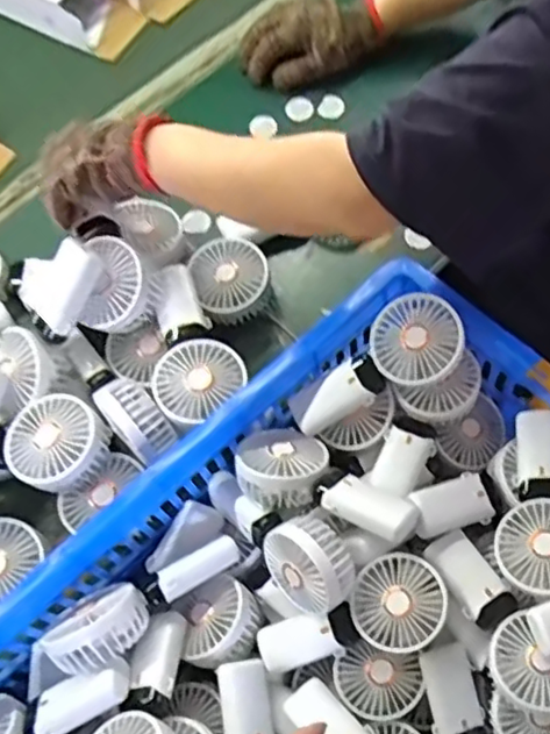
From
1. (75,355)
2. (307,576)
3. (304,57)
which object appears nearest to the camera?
(307,576)

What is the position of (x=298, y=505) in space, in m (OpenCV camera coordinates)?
(0.023, 0.132, 0.646)

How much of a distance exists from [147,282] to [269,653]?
1.231ft

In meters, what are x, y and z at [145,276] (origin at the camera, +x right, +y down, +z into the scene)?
(-0.119, -0.082, 0.715)

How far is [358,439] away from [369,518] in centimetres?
11.3

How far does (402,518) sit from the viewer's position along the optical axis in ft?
1.953

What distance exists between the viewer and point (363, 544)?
0.612 meters

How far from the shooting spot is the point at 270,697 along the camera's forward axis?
61.6cm

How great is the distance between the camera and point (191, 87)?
37.16 inches

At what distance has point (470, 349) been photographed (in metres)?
0.679

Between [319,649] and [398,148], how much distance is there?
0.437m

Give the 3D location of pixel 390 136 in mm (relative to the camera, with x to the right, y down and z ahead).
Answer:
(90, -169, 546)

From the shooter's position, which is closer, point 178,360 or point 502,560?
point 502,560

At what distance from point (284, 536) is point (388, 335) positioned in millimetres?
215

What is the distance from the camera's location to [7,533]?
672mm

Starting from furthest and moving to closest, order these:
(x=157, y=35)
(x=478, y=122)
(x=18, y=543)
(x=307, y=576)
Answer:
1. (x=157, y=35)
2. (x=18, y=543)
3. (x=307, y=576)
4. (x=478, y=122)

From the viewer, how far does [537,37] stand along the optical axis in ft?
1.637

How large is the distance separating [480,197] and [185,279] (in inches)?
12.10

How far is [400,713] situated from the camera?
592 mm

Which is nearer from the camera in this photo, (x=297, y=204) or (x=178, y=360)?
(x=297, y=204)

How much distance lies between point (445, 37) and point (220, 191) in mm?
431

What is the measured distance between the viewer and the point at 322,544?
594mm

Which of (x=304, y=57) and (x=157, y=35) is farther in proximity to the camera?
(x=157, y=35)
